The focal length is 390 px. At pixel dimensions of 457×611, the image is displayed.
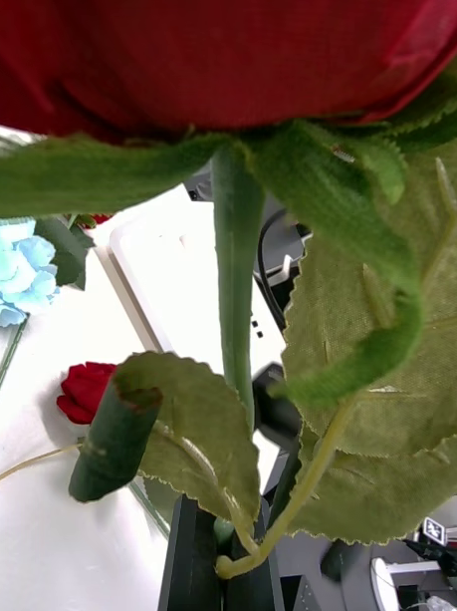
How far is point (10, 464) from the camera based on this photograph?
362 millimetres

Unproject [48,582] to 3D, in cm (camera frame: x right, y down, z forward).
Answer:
(-16.5, 25.4, 34.9)

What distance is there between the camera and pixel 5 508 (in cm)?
34.3

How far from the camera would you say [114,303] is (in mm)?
581

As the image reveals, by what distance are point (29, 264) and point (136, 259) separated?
30.8cm

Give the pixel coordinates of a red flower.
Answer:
[227,50]

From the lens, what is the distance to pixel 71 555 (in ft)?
1.233

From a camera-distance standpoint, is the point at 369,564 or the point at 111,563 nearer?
the point at 111,563

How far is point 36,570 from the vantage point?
345 millimetres

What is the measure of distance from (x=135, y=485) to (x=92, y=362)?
0.536 feet

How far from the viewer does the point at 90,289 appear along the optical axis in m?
0.549

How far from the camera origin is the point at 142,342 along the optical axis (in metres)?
0.603

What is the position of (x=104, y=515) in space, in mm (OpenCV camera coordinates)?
(-138, 233, 426)

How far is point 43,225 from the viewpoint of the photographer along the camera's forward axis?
1.277ft

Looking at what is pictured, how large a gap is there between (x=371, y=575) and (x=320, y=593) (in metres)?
1.089

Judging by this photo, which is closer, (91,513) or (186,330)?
(91,513)

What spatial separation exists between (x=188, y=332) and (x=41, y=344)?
1.006 feet

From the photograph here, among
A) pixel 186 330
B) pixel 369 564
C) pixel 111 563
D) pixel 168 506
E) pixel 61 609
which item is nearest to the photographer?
pixel 61 609
